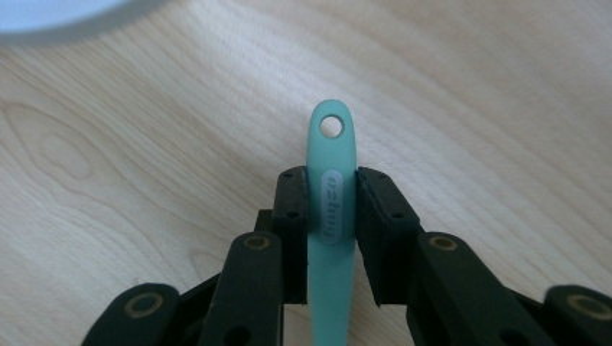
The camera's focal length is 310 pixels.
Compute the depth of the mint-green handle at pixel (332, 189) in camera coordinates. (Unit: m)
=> 0.099 metres
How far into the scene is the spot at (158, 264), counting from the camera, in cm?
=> 13.2 centimetres
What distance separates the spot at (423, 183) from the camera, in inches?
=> 5.1 inches
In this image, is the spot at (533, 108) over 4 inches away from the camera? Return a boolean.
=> true
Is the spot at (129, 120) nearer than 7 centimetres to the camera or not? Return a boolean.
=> false
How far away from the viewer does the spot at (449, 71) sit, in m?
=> 0.129 metres
